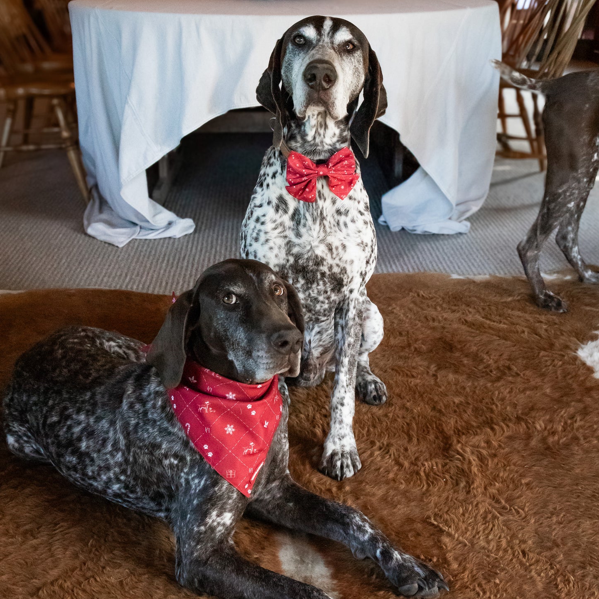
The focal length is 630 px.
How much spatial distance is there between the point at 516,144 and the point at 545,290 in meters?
2.62

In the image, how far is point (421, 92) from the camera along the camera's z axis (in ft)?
11.1

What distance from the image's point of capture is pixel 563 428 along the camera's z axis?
7.06ft

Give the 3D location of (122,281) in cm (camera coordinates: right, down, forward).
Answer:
(-90, -9, 322)

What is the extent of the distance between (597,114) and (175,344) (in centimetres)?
216

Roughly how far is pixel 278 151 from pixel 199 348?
0.73 meters

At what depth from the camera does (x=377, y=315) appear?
2.30 metres

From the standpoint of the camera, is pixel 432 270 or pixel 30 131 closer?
pixel 432 270

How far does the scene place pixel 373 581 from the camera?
1.60 metres

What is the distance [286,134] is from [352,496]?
1.13m

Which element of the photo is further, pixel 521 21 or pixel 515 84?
pixel 521 21

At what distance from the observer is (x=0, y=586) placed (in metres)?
1.57

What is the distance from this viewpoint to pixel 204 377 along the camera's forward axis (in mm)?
1629

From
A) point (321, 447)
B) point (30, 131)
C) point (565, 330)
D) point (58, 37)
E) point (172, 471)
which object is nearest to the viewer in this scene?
point (172, 471)

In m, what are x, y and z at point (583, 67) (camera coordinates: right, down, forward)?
(1.56, -1.28, 3.49)

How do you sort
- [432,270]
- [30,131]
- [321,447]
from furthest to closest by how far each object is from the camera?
[30,131], [432,270], [321,447]

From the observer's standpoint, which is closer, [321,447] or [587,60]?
[321,447]

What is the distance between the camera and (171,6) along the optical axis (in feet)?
10.7

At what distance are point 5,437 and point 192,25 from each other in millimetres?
2087

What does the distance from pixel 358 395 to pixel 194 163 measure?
3.12 m

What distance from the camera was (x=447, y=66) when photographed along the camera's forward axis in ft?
11.1

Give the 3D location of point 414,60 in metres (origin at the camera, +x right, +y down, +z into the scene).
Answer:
(0.59, -1.24, 3.29)

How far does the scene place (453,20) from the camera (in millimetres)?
3276
